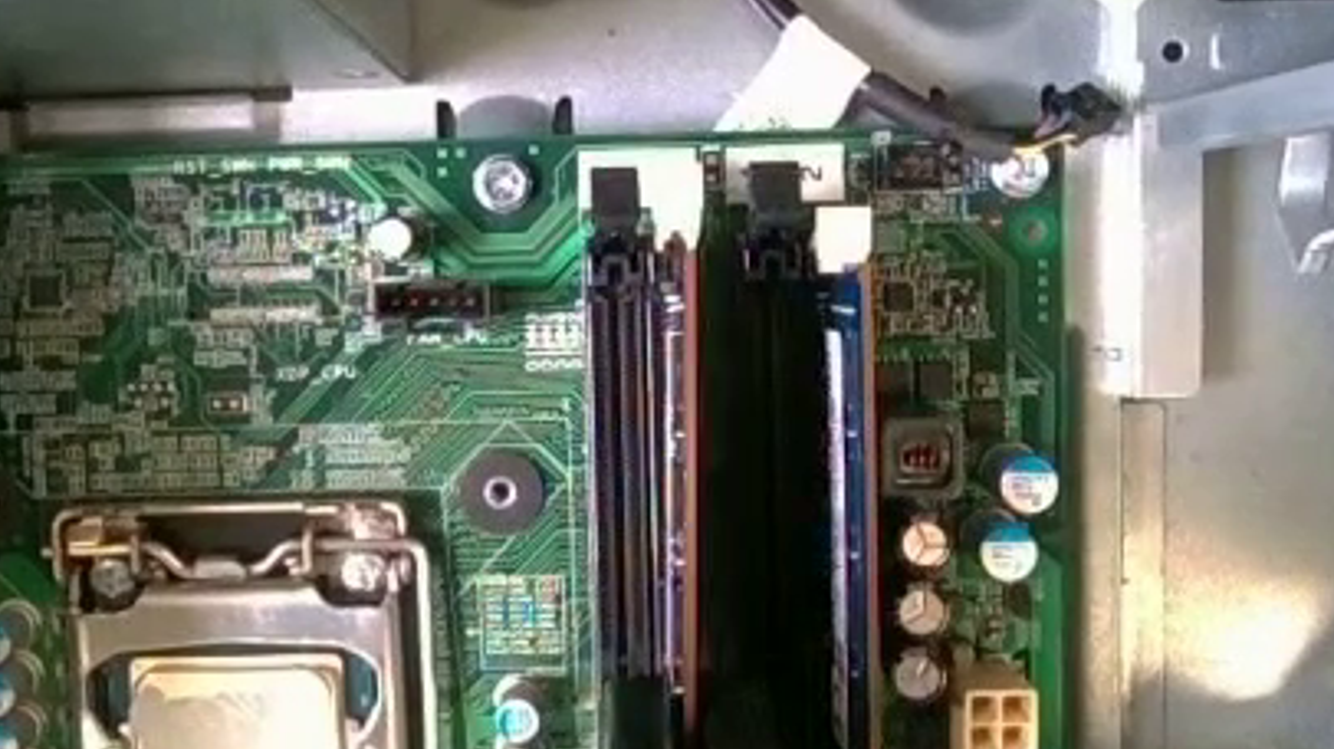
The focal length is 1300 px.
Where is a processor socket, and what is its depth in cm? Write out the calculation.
Pixel: (248, 638)
Edges: (77, 716), (430, 679)
Span in pixels = √((430 − 77)² + (716 − 679)²) = 355 px
Real span ≈ 5.0 cm
Depth = focal length × real span ÷ span in pixels = 1300 × 5.0 ÷ 355 = 18.3 cm
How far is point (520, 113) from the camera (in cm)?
18.9
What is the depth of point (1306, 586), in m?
0.202
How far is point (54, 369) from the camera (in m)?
0.183
